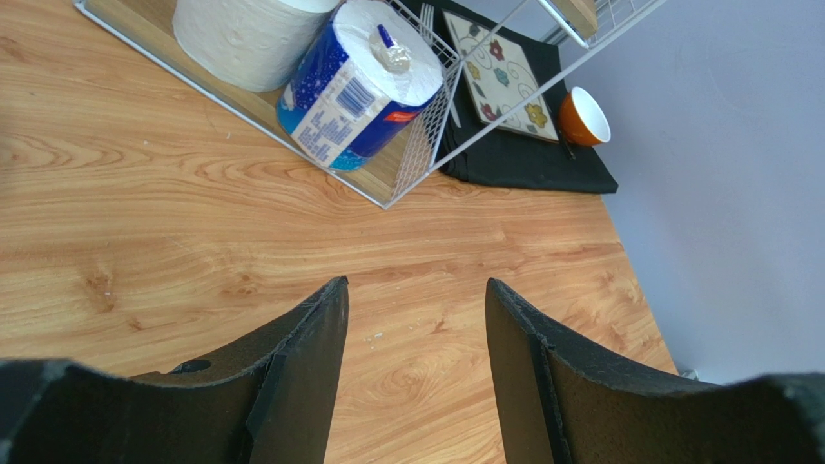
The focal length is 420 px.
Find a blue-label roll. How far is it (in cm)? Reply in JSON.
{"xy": [368, 79], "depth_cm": 31.1}
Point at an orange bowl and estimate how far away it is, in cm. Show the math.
Position in the image: (585, 127)
Edge pixels: (572, 89), (591, 146)
Size in the image = √((591 − 572)² + (146 − 89)²) = 60 px
Physical size ≈ 10.8 cm
Distance from the camera = focal length × physical size / size in the image = 420 × 10.8 / 60 = 75.6 cm
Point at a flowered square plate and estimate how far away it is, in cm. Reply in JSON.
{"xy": [499, 76], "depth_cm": 69.5}
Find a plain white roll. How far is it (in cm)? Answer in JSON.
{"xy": [245, 37], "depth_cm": 32.5}
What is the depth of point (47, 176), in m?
0.269
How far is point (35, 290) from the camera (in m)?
0.244
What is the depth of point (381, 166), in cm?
44.6
